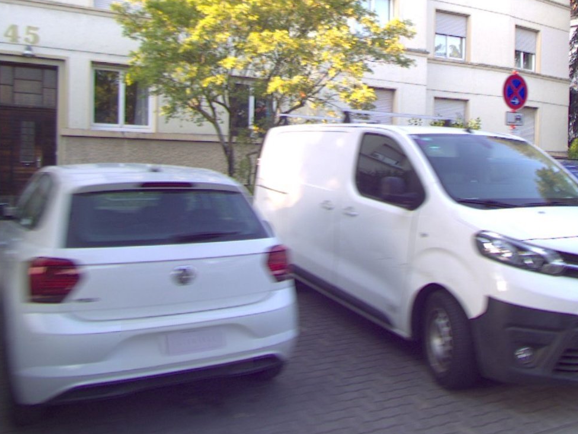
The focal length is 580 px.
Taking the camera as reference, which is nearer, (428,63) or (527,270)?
(527,270)

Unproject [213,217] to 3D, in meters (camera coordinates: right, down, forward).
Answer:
(-0.46, 0.00, 3.71)

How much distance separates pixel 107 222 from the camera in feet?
11.3

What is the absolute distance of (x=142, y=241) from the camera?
11.4ft

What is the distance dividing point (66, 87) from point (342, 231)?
12.0 meters

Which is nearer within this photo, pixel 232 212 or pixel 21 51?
pixel 232 212

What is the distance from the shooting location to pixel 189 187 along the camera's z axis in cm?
381

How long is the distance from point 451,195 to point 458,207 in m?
0.21

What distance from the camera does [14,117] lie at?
15060mm

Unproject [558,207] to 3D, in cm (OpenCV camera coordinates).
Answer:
(199, -6, 413)

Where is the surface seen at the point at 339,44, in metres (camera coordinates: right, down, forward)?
(0.93, -3.05, 10.58)

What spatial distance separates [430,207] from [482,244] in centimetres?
50

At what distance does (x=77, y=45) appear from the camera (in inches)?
595

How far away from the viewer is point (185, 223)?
12.2ft

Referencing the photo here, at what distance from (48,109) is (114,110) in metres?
1.55

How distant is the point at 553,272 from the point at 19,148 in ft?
47.4

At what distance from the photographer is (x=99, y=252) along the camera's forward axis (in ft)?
10.7

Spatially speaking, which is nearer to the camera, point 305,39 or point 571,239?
point 571,239

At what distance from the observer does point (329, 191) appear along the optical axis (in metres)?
5.50

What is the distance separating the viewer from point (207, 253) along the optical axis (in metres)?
3.49

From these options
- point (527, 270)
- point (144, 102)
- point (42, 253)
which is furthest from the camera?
point (144, 102)

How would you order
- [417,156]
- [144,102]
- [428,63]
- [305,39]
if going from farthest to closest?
[428,63] > [144,102] > [305,39] > [417,156]

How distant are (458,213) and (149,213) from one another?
202 cm
